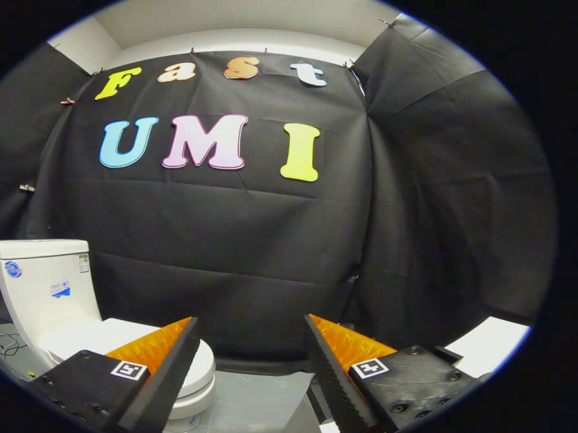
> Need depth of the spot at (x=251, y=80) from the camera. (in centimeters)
95.1 centimeters
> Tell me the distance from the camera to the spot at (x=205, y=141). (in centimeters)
84.6 centimeters
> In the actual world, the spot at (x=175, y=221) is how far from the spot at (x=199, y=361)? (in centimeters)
62.8 centimeters
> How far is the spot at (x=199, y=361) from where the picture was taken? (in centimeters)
31.5 centimeters
